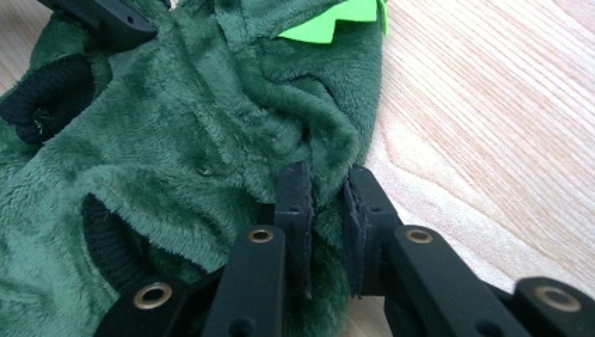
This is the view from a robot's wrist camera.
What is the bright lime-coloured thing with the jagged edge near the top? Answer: A zigzag trim on the garment
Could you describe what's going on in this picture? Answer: A black robotic gripper has its two jaws around part of a fuzzy dark green garment. The garment has black ribbed cuffs and a bright green zigzag trim, and it lies on a pale wood-grain surface. Part of another black device shows at the top left.
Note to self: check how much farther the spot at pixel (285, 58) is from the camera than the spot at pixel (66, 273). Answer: About 0.03 m.
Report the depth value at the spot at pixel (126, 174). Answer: About 0.08 m.
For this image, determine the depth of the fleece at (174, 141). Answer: About 0.09 m.
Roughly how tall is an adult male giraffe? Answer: About 5 to 5.5 metres
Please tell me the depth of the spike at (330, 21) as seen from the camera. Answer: About 0.10 m.
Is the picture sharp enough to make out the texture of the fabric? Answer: Yes, the fuzzy texture of the fabric is clear enough to see.
